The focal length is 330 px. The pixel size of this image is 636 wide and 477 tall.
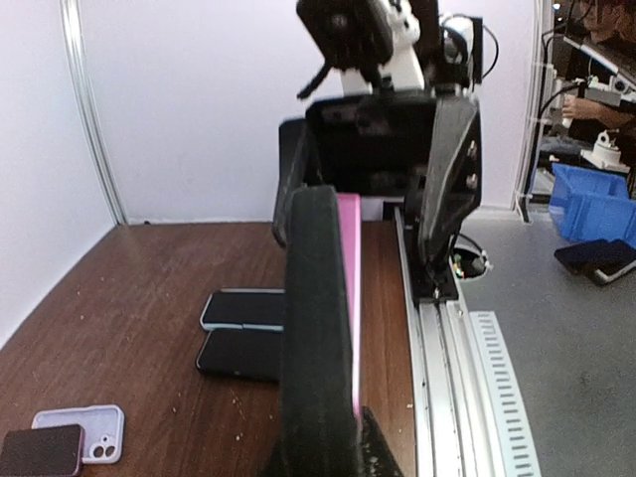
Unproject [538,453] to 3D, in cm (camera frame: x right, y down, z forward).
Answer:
(22.0, 21.3, 25.5)

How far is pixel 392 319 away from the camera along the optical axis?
44.9 cm

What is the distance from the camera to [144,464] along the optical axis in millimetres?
274

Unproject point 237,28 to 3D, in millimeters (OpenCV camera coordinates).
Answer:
(-176, -434, 545)

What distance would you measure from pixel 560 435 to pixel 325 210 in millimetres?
384

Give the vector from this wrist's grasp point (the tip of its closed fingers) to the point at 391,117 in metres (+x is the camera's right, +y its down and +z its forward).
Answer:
(0.036, -0.128, 0.085)

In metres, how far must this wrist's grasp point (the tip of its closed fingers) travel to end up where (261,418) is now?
0.282

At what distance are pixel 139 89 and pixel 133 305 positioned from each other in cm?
49.2

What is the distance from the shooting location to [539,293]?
17.93 inches

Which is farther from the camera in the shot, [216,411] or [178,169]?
[178,169]

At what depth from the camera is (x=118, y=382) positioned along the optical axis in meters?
0.367

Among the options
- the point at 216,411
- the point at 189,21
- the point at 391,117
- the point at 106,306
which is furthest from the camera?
the point at 189,21

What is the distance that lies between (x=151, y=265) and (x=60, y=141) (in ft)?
1.301

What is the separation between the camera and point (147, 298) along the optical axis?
20.19 inches

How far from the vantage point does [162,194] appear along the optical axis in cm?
77.5

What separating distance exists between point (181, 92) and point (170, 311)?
46.7 centimetres

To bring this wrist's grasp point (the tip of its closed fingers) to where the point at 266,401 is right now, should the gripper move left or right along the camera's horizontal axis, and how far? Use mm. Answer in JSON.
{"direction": "left", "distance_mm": 69}

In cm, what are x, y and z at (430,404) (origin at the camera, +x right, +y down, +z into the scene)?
(11.5, 17.2, 33.0)

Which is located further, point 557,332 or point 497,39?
point 497,39

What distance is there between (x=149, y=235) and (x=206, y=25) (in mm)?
478

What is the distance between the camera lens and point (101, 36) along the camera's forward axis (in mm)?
554

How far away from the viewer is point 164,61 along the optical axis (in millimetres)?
590

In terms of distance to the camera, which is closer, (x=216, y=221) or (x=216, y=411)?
(x=216, y=411)

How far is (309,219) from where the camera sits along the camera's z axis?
0.240ft

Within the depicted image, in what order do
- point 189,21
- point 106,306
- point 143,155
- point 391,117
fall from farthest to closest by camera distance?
point 143,155, point 189,21, point 106,306, point 391,117

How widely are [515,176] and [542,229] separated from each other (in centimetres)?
13.1

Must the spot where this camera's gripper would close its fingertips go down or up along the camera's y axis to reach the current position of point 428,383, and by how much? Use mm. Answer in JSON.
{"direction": "down", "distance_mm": 102}
